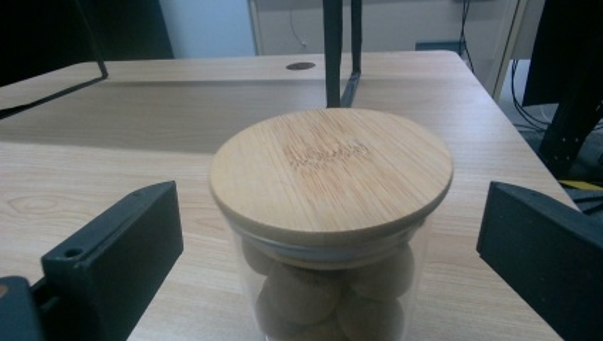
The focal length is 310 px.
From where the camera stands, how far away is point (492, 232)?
0.08 meters

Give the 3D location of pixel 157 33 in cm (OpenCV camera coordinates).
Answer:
(-74.6, -71.1, 159.4)

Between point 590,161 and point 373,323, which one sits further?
point 590,161

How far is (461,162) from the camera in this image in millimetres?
237

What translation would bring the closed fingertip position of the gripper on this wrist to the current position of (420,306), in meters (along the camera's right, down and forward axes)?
(0.046, 0.056, 0.029)

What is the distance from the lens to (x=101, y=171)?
0.27 m

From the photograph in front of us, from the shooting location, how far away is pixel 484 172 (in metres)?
0.22

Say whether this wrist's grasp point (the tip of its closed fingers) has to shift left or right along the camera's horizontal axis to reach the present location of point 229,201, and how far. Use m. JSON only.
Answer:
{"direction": "left", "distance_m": 0.026}

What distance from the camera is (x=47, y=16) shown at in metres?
1.30

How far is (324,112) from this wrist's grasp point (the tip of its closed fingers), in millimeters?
29

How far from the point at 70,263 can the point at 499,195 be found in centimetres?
9.8

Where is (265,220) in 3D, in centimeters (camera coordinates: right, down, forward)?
(-0.8, 1.1, 6.9)

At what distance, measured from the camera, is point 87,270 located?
5.5 centimetres

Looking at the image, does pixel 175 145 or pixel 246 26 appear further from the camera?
pixel 246 26

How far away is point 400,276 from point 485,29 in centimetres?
164.6

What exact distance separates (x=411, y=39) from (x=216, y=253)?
1.55 metres

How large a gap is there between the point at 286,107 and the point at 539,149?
4.567 feet

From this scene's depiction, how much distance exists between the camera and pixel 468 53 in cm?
142.9

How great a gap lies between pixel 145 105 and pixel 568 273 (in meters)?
0.45

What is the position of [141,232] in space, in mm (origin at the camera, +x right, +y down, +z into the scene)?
(-37, 14, 72)

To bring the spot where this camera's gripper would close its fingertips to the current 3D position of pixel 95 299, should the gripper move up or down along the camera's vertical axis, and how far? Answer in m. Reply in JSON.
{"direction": "down", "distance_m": 0.018}

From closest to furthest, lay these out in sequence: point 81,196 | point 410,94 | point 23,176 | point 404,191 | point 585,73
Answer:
1. point 404,191
2. point 81,196
3. point 23,176
4. point 410,94
5. point 585,73

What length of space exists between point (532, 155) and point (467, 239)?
0.12 m

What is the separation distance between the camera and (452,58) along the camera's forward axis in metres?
0.48

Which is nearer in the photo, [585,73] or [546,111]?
[585,73]

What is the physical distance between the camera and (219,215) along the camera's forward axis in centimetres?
20.7

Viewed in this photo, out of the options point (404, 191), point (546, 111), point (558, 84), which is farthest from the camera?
point (546, 111)
